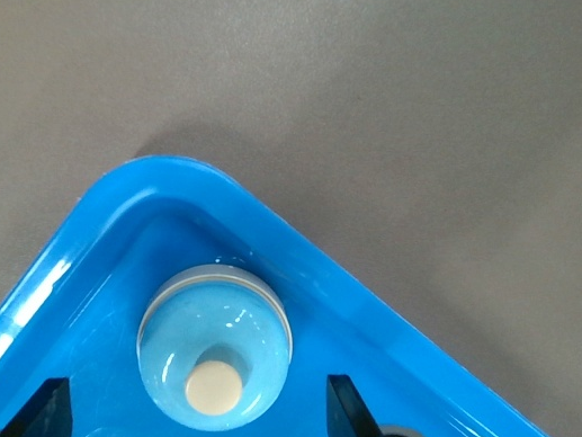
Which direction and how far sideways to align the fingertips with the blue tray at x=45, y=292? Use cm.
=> left: 5.2 centimeters
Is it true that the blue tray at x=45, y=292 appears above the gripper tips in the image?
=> yes
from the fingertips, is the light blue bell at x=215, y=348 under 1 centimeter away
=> no
